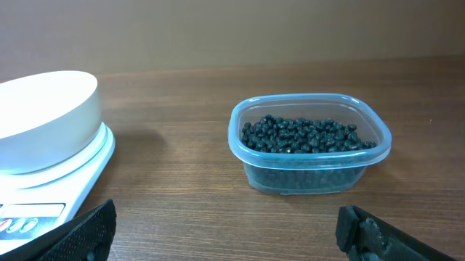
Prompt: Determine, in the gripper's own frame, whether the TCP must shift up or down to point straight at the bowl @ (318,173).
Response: Go down.

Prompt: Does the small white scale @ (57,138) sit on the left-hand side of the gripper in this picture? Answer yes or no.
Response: yes

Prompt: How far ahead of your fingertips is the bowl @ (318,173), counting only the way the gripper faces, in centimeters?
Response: 12.2 centimeters from the fingertips.

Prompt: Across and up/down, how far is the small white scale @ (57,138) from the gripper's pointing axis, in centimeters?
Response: You'd move 18.7 centimeters left and 4.2 centimeters down.

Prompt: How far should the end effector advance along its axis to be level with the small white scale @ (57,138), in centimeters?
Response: I'd say 15.1 centimeters.

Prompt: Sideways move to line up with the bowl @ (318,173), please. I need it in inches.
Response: Something like 3.4 inches right.

